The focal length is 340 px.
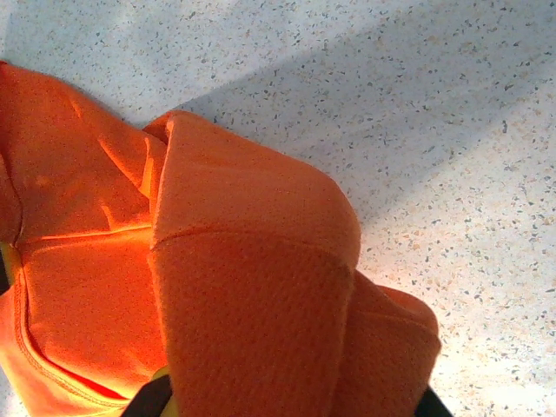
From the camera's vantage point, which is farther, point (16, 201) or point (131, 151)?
point (16, 201)

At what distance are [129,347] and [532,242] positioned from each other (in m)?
0.27

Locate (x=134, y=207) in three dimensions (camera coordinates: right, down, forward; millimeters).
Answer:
(-114, -4, 267)

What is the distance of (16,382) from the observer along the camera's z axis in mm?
266

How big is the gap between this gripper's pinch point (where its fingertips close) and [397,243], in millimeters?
150

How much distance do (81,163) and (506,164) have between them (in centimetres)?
32.0

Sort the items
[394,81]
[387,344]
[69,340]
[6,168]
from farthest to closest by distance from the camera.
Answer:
[6,168] > [69,340] > [394,81] > [387,344]

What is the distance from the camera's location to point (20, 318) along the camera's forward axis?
0.854 ft

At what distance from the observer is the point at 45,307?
26.3 centimetres

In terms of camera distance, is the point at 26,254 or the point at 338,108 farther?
the point at 26,254

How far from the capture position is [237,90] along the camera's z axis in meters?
0.27

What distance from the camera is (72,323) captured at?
0.843 ft

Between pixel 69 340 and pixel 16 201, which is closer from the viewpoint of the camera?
pixel 69 340

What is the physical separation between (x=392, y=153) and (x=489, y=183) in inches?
2.38

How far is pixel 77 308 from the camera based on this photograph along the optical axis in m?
0.26

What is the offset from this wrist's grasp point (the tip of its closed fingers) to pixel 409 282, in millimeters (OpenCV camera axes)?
(82, 11, 125)

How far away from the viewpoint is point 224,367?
0.07 m

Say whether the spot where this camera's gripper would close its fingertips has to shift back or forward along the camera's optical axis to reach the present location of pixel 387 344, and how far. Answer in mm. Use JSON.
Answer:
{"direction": "back", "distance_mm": 17}

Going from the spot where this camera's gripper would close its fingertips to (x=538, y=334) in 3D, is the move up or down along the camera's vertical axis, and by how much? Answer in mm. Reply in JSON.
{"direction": "down", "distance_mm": 35}

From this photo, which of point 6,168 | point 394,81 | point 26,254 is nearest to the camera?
point 394,81

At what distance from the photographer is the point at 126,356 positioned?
0.803 feet

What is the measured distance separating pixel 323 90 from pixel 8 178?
28.9cm

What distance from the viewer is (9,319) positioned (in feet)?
0.87

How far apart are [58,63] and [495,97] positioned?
0.39 m

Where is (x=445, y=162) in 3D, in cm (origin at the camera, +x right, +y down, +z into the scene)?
(10.5, -3.2, 21.3)

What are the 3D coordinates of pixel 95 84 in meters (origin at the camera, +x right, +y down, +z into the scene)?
(-0.176, -0.122, 0.323)

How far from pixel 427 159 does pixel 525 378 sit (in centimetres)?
13.9
